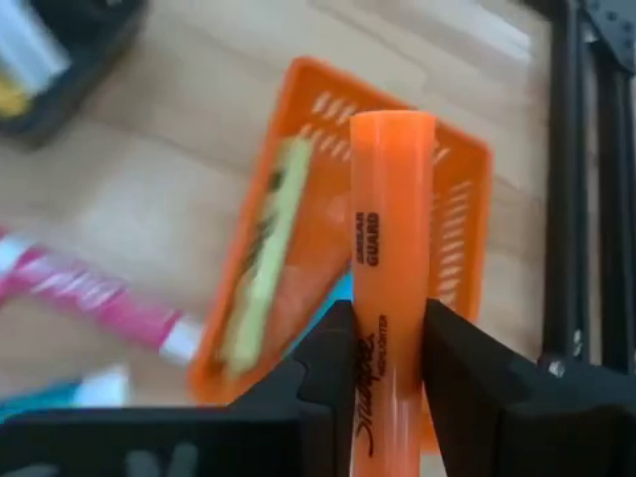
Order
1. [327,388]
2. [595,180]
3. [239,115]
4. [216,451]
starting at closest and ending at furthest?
[216,451], [327,388], [239,115], [595,180]

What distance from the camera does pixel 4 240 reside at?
181mm

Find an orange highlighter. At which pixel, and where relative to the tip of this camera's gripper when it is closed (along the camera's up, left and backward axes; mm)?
(383,225), offset (22, 5, 23)

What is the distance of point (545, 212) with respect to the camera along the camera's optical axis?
1.000 ft

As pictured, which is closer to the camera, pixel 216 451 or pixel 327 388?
pixel 216 451

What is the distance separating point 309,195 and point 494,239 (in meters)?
0.132

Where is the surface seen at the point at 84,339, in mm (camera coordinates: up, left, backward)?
(-44, 101, -193)

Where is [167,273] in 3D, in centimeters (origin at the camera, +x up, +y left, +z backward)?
(-1.7, 7.2, -21.1)

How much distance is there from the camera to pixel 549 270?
0.287 metres

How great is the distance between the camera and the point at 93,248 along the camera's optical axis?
20.4 cm

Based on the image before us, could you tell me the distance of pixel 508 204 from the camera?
295mm

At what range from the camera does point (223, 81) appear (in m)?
0.248

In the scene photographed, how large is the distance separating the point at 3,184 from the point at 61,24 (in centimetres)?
8.8

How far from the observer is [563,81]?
0.334 meters

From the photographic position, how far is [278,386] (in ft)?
0.214

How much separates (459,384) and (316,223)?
0.173 meters

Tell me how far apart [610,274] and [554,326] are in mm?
71

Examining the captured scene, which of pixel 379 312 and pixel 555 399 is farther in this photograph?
pixel 379 312
